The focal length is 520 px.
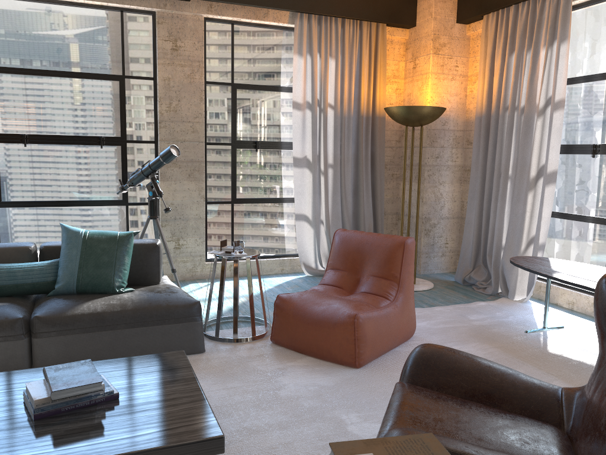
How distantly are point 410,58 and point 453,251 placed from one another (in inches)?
90.6

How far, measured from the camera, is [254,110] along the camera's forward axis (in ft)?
18.6

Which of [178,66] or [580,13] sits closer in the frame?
[580,13]

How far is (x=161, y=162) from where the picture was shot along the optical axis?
4600mm

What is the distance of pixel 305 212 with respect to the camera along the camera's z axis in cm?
583

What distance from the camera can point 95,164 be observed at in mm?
5148

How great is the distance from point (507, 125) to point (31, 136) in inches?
178

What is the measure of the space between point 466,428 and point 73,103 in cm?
462

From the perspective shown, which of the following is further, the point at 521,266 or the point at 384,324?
the point at 521,266

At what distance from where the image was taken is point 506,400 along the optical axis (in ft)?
6.56

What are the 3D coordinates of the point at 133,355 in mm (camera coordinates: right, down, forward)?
(-1080, 812, 3342)

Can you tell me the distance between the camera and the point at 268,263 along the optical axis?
589cm

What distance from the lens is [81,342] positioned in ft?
10.6

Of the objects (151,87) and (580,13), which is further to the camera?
(151,87)

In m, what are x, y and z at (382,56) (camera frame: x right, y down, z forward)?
(0.90, -1.93, 5.93)

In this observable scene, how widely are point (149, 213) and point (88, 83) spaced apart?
4.78ft

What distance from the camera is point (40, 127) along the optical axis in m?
4.93

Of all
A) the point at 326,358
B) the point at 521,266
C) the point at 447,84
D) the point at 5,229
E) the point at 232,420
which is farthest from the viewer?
the point at 447,84

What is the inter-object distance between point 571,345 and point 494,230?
1.67m

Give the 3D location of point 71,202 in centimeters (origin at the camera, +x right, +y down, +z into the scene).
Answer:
(-225, -24, 511)

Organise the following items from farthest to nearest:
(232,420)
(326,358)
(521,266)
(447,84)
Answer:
(447,84) → (521,266) → (326,358) → (232,420)

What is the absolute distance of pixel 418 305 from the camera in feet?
15.7

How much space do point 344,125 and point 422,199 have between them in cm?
121
